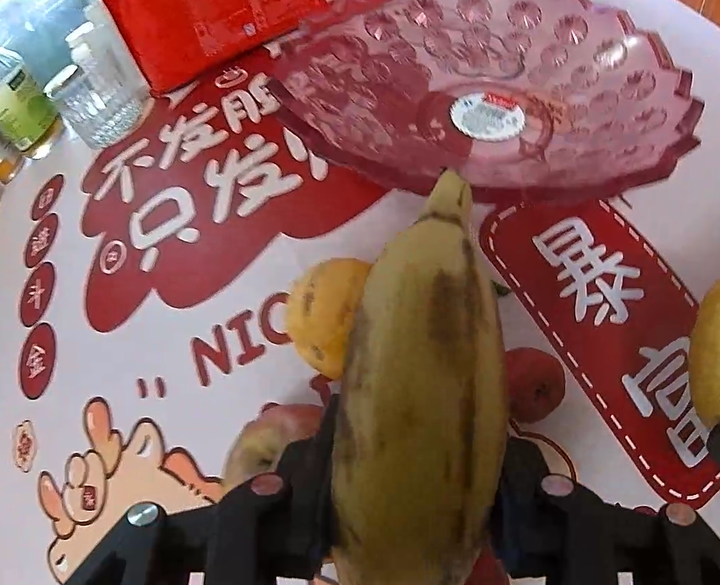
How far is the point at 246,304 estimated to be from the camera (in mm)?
241

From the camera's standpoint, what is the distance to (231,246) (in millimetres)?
264

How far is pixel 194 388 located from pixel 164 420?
0.091 feet

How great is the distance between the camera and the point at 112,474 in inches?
8.13

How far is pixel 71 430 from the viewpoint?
0.737 feet

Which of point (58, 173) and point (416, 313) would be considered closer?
point (416, 313)

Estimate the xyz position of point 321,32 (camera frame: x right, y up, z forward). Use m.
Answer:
(-0.033, 0.193, 0.268)

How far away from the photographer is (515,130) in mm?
264

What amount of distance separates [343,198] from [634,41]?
25.0cm

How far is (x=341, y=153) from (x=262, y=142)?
147 mm

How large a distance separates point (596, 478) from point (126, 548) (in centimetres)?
19.2

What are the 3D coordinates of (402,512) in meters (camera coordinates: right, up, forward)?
(0.007, -0.038, 0.065)

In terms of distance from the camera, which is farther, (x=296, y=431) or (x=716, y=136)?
(x=716, y=136)

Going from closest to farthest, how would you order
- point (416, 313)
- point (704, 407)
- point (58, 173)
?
point (416, 313) → point (704, 407) → point (58, 173)

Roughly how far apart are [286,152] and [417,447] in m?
0.27

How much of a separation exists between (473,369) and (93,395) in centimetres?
26.5

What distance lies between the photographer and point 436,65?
0.31 meters

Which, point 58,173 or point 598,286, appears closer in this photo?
point 598,286

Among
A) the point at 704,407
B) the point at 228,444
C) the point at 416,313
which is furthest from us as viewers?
the point at 228,444

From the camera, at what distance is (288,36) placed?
0.39 meters

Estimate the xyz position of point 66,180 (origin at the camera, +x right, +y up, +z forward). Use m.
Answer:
(-0.320, 0.120, 0.360)

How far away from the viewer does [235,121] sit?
1.082ft

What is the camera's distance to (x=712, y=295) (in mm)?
100
